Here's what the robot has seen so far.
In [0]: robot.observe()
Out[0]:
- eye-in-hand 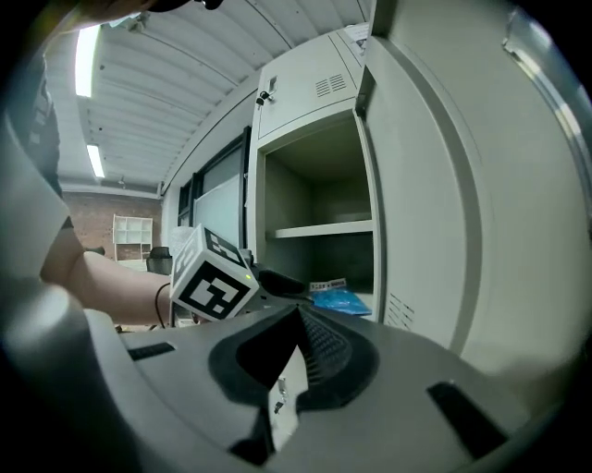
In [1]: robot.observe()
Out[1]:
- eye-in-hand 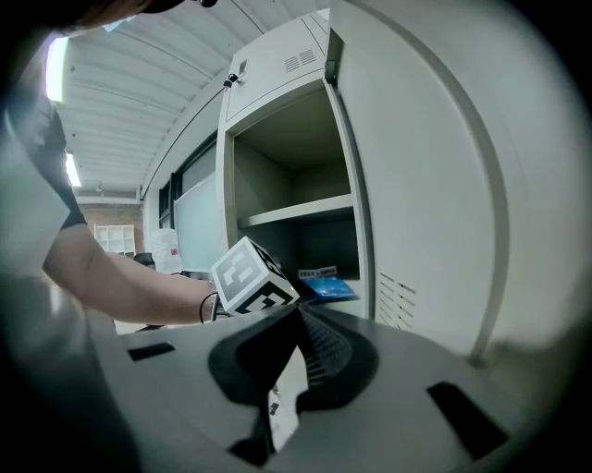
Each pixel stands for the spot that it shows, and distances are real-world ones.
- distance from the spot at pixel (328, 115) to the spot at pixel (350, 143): 19.0 centimeters
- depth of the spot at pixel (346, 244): 56.8 centimeters
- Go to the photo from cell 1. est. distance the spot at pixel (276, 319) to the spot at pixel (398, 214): 12.4 centimeters
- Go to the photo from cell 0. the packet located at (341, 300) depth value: 35.5 centimeters
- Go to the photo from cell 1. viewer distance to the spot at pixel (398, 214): 10.3 centimeters
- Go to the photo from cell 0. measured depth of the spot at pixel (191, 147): 181.5 centimeters
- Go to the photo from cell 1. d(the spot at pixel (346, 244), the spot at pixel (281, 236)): 27.3 centimeters
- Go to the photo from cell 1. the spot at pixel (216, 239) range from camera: 153.1 centimeters
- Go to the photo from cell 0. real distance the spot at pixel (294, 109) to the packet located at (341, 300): 50.4 centimeters
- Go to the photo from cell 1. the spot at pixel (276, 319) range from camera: 8.1 centimeters
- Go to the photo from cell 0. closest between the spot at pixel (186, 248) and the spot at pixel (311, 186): the spot at pixel (186, 248)
